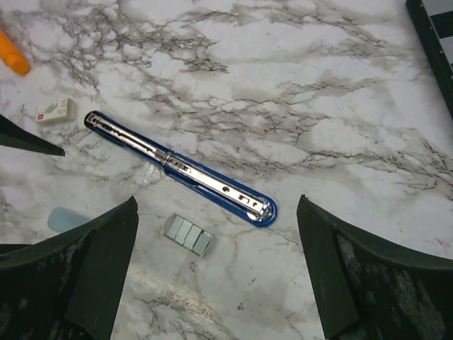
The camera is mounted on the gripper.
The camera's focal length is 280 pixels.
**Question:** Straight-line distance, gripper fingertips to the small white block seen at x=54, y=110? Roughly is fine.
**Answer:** 381 mm

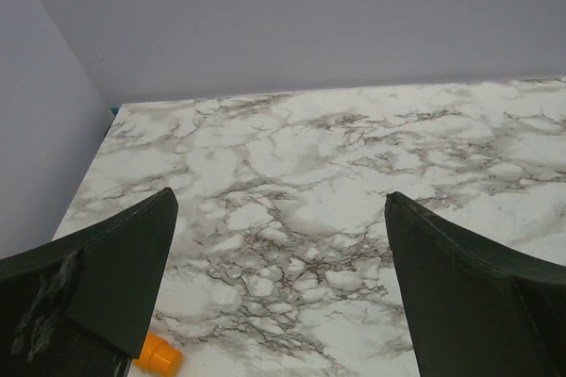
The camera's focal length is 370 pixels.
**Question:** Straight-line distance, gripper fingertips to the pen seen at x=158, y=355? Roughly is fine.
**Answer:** 296 mm

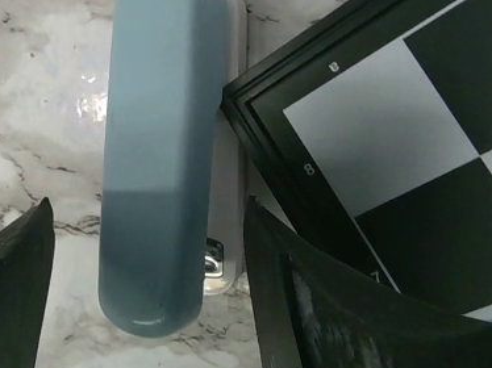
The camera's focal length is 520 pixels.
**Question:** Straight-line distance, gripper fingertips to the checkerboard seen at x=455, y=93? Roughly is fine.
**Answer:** 87 mm

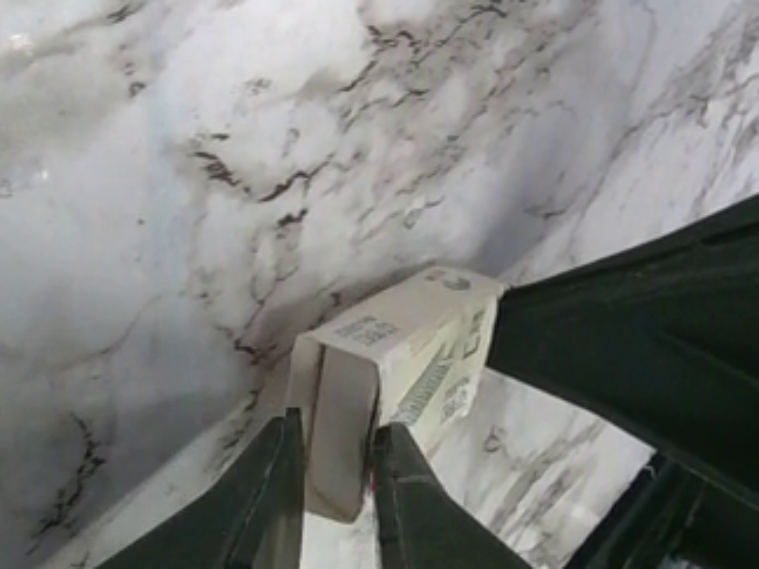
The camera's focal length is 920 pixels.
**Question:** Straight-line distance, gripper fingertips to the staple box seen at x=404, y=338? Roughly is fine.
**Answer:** 22 mm

